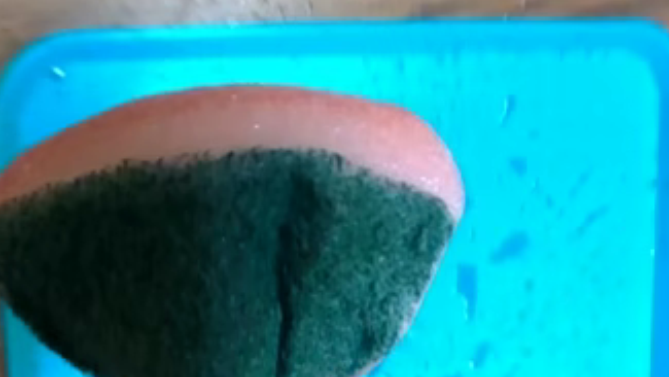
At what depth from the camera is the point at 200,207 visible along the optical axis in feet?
0.207

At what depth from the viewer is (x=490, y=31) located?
1.333 ft

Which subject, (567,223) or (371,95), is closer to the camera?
(371,95)

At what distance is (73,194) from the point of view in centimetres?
6.4

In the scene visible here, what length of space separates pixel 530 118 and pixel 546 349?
0.146m

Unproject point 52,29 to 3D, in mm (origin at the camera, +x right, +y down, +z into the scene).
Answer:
(-145, -82, 328)

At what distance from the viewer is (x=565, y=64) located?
16.87 inches

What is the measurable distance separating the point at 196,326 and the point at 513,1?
390 mm

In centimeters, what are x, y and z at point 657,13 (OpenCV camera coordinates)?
(19.8, -10.9, 45.2)

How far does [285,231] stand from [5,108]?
0.299 meters

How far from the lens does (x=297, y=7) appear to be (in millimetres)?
372

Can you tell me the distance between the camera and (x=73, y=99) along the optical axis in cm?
33.2

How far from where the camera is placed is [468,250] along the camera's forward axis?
1.371ft

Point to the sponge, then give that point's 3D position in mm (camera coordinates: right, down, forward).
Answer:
(221, 277), at (-11, 9, 66)

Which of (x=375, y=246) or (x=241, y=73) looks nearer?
(x=375, y=246)

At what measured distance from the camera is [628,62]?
444 millimetres

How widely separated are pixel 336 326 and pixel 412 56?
33.8cm

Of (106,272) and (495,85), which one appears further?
(495,85)
